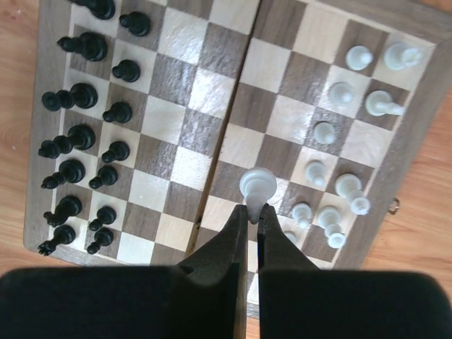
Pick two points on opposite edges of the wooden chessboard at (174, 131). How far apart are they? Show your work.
Real size ≈ 30.2 cm
Opposite edges: (32, 129), (424, 135)
Size in the image = √((424 − 32)² + (135 − 129)²) = 392 px
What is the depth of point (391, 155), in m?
0.237
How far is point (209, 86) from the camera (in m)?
0.223
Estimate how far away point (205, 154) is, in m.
0.240
